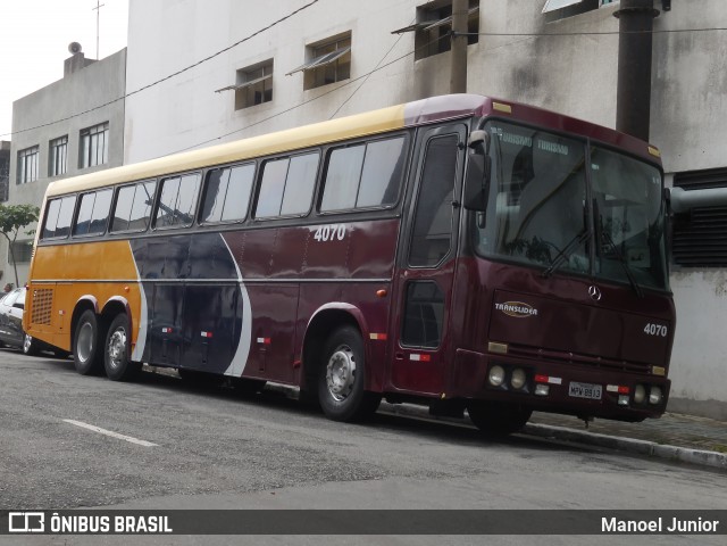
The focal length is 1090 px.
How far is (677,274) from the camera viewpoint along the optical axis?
1600cm

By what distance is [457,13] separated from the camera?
16.0 meters

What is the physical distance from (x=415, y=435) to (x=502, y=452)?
139 cm

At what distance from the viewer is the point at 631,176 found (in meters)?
11.6

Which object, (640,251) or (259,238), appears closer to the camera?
(640,251)

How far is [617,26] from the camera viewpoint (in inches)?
670

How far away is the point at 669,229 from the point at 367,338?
11.6 ft

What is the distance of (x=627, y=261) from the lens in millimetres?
11250

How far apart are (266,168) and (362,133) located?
7.04 feet

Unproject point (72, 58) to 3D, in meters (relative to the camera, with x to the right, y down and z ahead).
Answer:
(-11.40, -8.38, 42.47)

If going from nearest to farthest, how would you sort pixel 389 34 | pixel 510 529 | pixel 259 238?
1. pixel 510 529
2. pixel 259 238
3. pixel 389 34

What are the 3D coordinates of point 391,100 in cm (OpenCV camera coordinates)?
(58, -356, 2244)

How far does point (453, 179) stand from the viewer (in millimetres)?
10719

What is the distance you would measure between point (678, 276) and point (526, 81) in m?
4.74

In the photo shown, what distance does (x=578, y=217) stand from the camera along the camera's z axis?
10.9 meters

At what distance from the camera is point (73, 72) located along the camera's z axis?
1608 inches

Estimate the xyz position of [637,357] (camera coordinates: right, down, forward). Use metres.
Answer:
(2.86, 0.88, 11.30)

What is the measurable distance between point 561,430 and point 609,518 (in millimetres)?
5754

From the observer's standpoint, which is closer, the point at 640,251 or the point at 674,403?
the point at 640,251

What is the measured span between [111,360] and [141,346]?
112 cm

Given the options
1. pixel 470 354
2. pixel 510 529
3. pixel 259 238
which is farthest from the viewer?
pixel 259 238

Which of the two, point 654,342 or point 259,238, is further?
point 259,238

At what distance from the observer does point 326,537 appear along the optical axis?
5.91m
